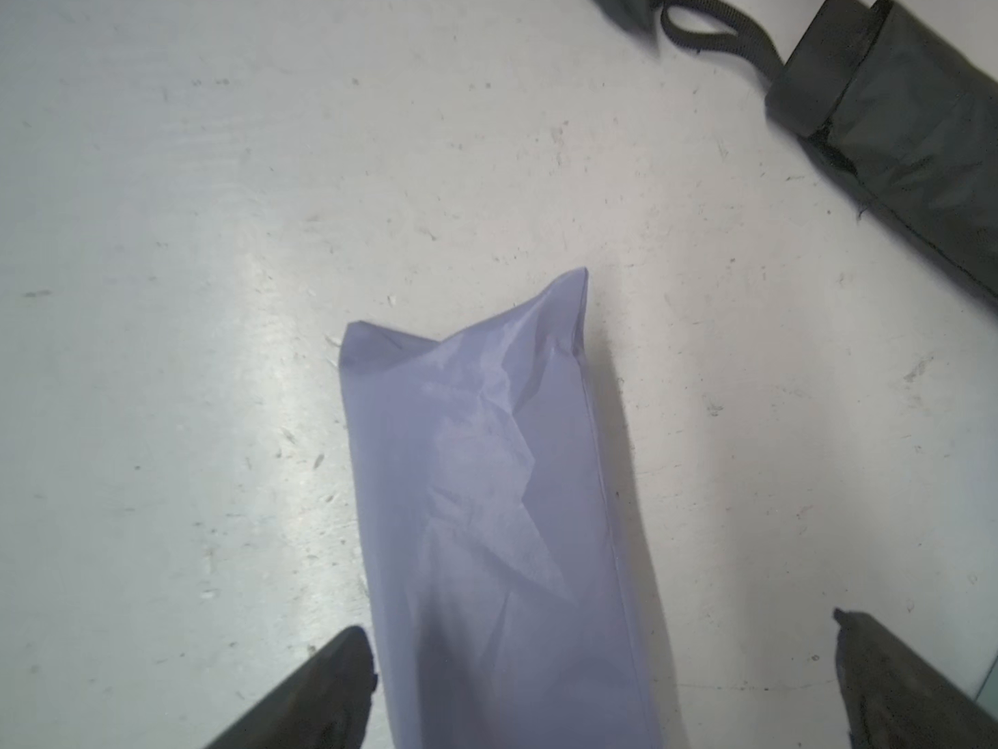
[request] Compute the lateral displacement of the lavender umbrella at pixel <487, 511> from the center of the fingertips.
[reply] Maybe 2.0 cm left.
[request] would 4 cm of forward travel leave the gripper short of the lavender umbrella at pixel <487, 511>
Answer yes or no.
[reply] No.
